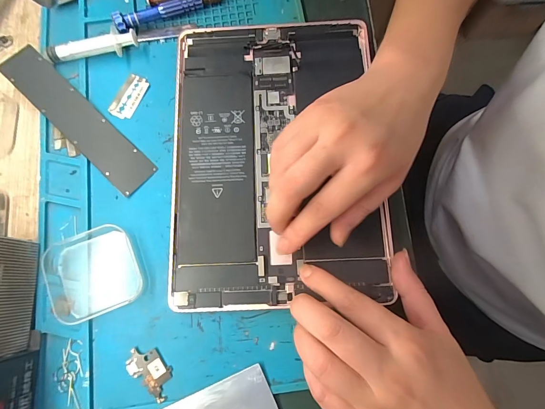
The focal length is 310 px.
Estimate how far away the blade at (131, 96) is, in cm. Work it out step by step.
Edge pixels: (141, 77), (116, 117)
Real size ≈ 4.3 cm
Apparent size = √((141 - 116)² + (117 - 77)²) = 47 px
Depth = focal length × real size / apparent size = 310 × 4.3 / 47 = 28.4 cm
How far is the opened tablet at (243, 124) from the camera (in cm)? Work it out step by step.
Edge pixels: (284, 24), (284, 307)
Real size ≈ 24.1 cm
Apparent size = 307 - 24 = 283 px
Depth = focal length × real size / apparent size = 310 × 24.1 / 283 = 26.4 cm
